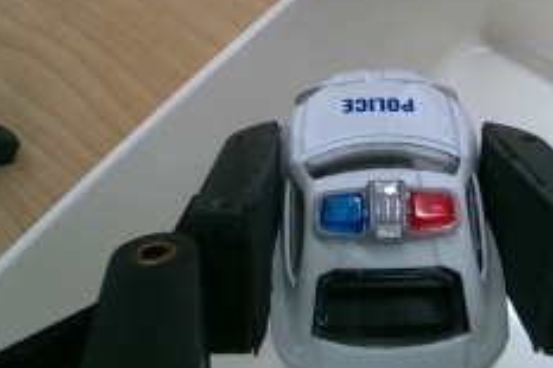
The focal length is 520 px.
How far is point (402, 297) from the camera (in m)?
0.082
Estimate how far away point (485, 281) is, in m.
0.085
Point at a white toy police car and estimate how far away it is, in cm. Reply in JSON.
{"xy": [388, 297], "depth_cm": 8.2}
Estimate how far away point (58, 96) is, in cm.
26.2
